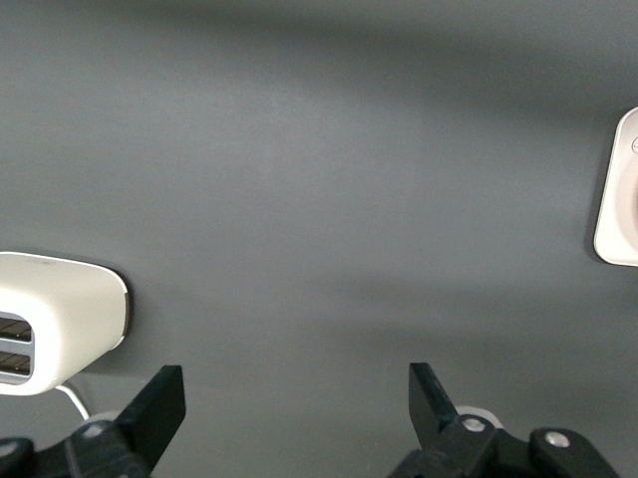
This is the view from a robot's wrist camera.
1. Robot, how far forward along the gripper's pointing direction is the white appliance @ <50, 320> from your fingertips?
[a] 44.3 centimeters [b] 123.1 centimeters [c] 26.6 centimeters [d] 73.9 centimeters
c
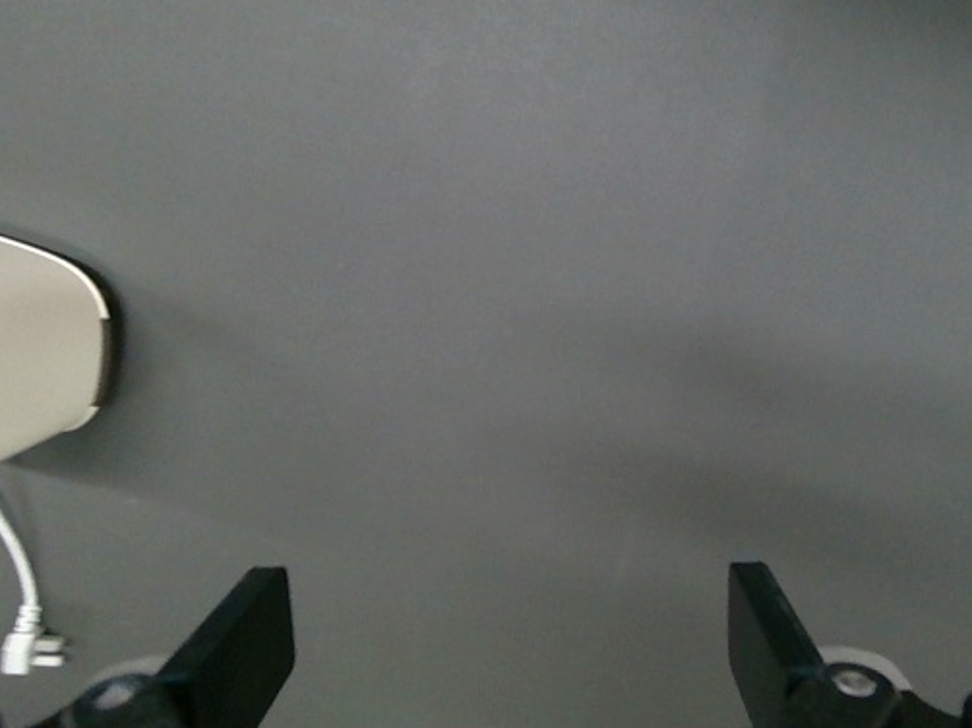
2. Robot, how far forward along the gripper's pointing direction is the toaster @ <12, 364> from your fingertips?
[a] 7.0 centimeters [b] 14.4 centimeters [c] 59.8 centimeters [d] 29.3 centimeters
d
